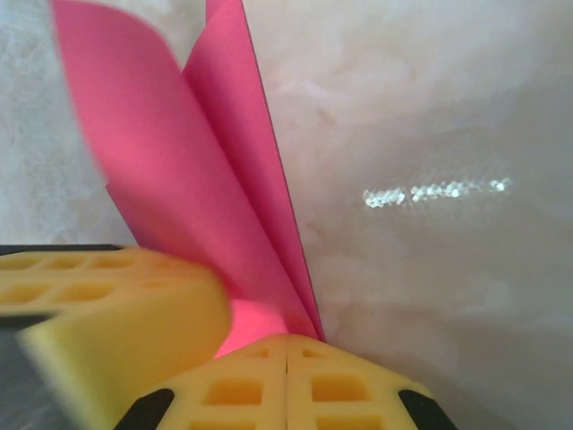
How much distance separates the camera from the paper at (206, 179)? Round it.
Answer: I'd say 9cm.
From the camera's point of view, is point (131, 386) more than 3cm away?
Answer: Yes
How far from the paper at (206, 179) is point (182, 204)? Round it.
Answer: Estimated: 1cm.
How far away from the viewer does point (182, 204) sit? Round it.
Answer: Somewhere near 9cm.
